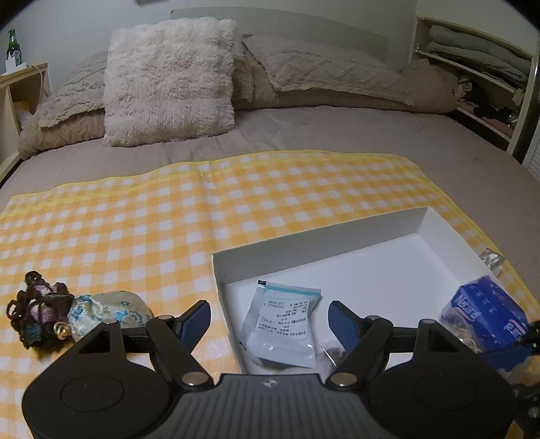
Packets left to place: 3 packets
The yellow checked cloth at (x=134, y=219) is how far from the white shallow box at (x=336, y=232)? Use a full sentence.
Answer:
As the crow flies, the white shallow box at (x=336, y=232) to the yellow checked cloth at (x=134, y=219) is 0.288 meters.
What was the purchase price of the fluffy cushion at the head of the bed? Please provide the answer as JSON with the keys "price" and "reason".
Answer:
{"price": null, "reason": "The price cannot be determined from the photograph."}
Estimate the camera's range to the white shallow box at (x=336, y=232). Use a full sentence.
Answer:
Seen from the camera, the white shallow box at (x=336, y=232) lies at a depth of 0.284 meters.
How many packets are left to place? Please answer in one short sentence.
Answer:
There are 3 packets left to place.
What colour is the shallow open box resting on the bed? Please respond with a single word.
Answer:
White
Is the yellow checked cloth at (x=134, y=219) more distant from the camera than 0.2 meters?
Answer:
Yes
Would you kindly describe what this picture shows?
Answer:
The picture shows a bed with a checked cover, on which an open box containing a pale packet is placed, with other packets nearby, pillows behind, and black robotic parts in the foreground.
